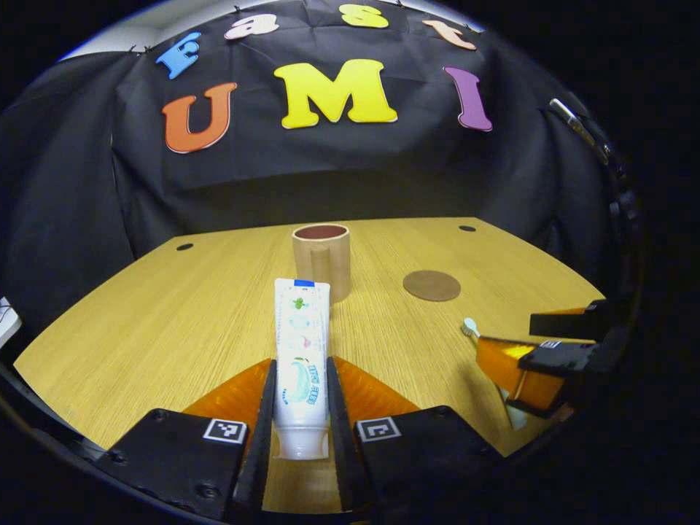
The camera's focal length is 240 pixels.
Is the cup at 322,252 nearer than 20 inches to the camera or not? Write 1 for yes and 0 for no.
1
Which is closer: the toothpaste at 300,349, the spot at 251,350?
the toothpaste at 300,349
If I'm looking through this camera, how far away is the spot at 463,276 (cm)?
approximately 34.2 centimetres
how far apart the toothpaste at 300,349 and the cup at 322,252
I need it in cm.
approximately 13.3 centimetres
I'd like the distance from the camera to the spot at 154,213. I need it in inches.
approximately 22.0 inches
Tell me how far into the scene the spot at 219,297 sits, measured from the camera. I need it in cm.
approximately 28.8 centimetres
